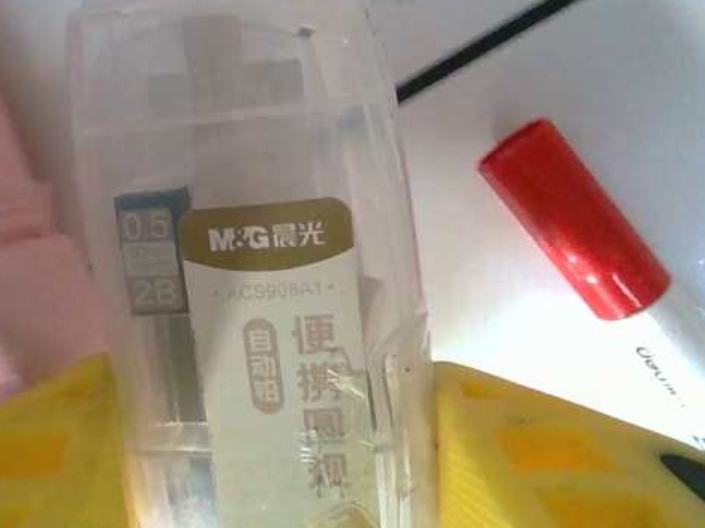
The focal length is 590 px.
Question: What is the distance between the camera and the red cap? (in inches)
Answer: I'd estimate 4.3 inches.

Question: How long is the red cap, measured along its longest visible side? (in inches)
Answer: I make the red cap about 1.5 inches.

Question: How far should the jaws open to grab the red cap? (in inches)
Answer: It measures about 0.6 inches.

